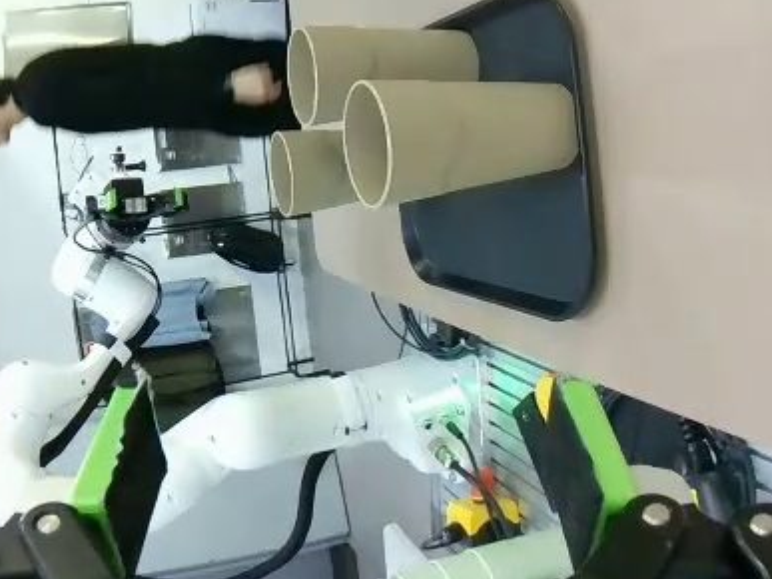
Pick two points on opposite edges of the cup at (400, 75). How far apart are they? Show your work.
Real size ≈ 17.1 cm
Endpoints: (288, 75), (477, 75)
Apparent size = 477 - 288 = 189 px
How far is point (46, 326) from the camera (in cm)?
405.9
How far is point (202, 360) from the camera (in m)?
4.06
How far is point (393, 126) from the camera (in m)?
0.44
